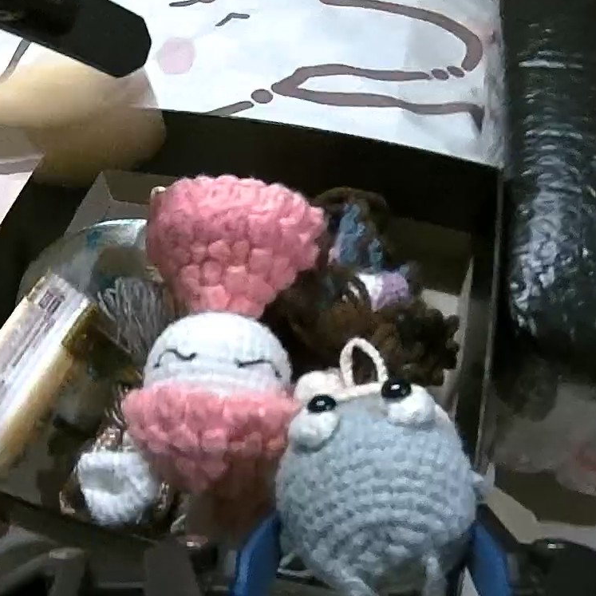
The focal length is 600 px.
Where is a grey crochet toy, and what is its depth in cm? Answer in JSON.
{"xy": [376, 478], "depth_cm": 11.6}
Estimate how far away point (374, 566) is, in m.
0.115
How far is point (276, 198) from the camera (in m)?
0.187
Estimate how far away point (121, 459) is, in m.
0.176
